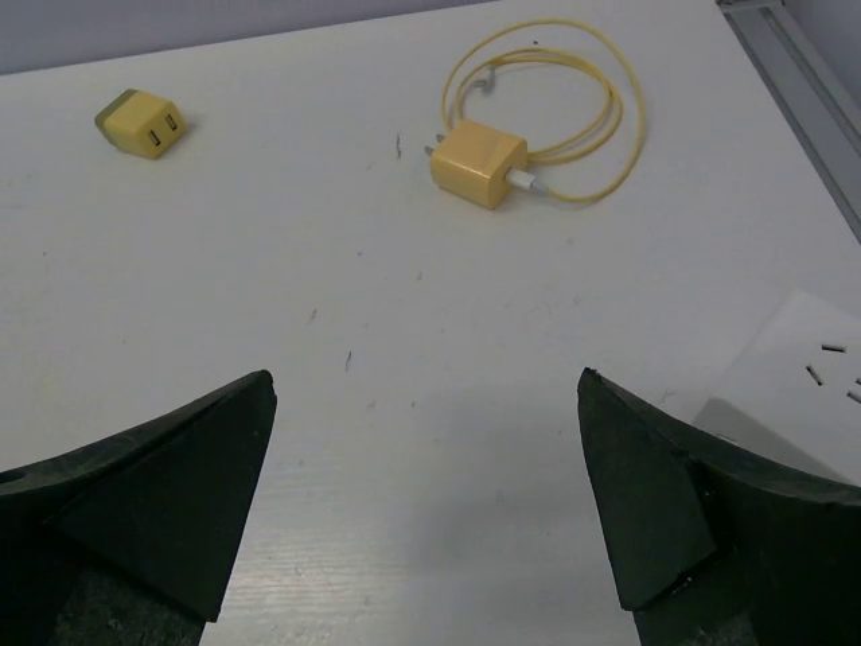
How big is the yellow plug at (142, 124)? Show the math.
Real size ≈ 4.9 cm
Endpoints: (117, 99), (166, 148)
Size in pixels = √((166 - 117)² + (148 - 99)²) = 69 px
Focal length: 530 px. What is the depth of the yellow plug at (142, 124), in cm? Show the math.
Depth = focal length × real size / size in pixels = 530 × 4.9 / 69 = 37.6 cm
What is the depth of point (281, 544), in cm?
22.7
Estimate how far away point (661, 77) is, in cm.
36.1
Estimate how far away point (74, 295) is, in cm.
32.0
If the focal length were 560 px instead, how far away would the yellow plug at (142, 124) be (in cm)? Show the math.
Depth = focal length × real size / size in pixels = 560 × 4.9 / 69 = 39.8 cm
